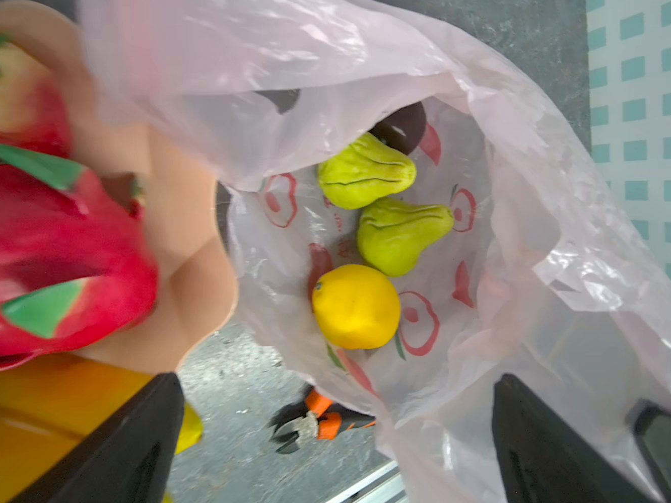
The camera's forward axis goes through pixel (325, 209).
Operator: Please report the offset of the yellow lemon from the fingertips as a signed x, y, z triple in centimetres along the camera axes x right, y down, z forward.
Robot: 1.9, 2.7, 19.2
